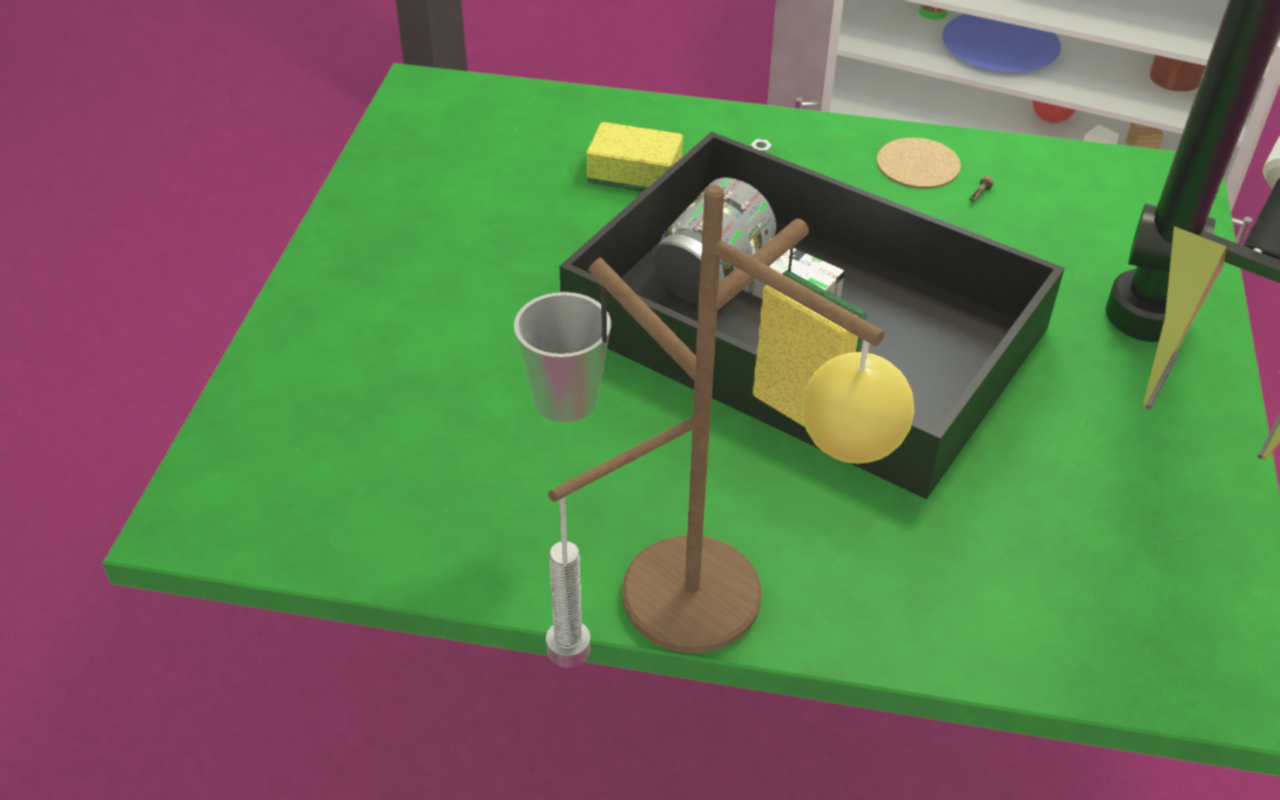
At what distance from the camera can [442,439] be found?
1.235m

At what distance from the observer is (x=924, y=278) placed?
1385 mm

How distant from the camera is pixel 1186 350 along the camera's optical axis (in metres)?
1.325

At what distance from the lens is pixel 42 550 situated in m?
2.075

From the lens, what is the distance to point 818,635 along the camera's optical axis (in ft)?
3.583

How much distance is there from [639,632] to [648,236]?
1.513 ft

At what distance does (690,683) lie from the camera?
192.2cm

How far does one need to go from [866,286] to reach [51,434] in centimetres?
144.5

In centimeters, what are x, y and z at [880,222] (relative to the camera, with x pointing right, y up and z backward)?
(23.3, 17.2, -137.5)

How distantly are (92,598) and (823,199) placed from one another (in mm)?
1236

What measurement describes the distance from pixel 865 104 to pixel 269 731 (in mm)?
1566

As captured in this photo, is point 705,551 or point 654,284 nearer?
point 705,551

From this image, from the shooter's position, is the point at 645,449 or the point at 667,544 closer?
the point at 645,449

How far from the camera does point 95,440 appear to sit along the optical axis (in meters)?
2.232

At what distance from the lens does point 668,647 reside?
1077 millimetres

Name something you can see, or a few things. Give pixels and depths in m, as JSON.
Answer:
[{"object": "bolt", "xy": [984, 185], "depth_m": 1.488}, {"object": "ball", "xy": [858, 408], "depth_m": 0.821}]

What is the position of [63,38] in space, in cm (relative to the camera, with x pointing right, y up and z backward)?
(-125.0, 78.4, -307.6)
